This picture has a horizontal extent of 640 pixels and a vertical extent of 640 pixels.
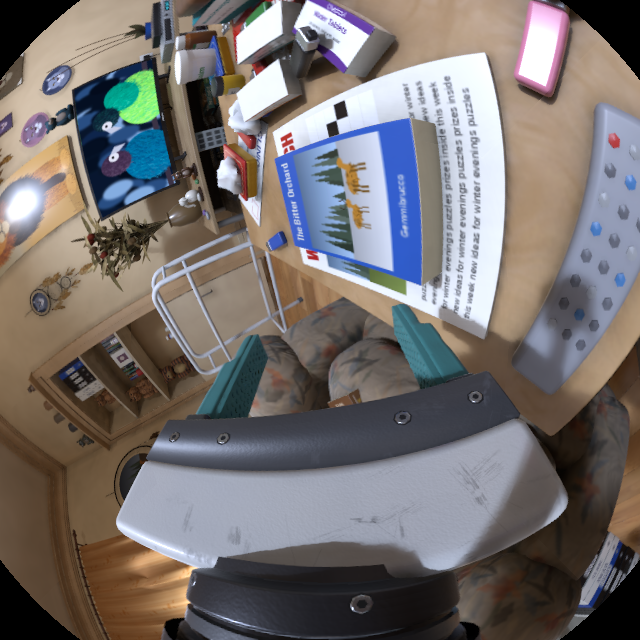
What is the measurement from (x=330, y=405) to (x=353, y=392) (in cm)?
10.1

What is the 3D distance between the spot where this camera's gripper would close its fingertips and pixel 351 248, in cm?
8.7

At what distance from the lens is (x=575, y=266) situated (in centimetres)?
7.1

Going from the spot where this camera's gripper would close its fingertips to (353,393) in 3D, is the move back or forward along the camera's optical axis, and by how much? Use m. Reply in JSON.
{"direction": "forward", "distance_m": 0.238}

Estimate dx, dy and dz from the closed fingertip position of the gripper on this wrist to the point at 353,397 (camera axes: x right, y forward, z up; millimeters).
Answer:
(52, 235, -121)

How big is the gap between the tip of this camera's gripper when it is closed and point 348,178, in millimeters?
116

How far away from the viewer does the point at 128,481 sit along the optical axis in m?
1.22

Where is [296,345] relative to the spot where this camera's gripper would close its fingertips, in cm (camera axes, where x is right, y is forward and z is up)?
(-5.8, 39.4, -4.9)

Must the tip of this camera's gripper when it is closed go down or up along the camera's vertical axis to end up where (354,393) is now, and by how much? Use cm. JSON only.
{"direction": "down", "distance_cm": 11.5}

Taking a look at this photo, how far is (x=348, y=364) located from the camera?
436 millimetres

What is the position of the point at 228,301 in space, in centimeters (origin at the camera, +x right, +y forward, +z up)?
(-69.2, 173.1, 14.0)

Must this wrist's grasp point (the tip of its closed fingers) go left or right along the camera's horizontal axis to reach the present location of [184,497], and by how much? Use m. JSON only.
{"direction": "left", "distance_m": 0.038}

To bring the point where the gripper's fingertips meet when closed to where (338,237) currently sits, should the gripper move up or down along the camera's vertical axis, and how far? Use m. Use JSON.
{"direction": "up", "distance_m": 0.082}

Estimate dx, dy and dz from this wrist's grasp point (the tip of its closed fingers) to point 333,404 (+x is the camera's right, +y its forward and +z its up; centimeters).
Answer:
(2.3, 30.2, -15.8)

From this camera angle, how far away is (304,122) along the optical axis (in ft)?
0.64

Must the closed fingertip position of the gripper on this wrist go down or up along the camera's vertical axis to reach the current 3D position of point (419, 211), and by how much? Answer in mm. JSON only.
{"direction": "up", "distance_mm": 74}

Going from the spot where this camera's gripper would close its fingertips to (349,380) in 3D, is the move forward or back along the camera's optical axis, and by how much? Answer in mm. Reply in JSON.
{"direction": "forward", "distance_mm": 264}

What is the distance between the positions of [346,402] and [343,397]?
10mm

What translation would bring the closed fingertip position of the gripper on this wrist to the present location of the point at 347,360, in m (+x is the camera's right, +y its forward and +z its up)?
(0.048, 0.294, -0.067)
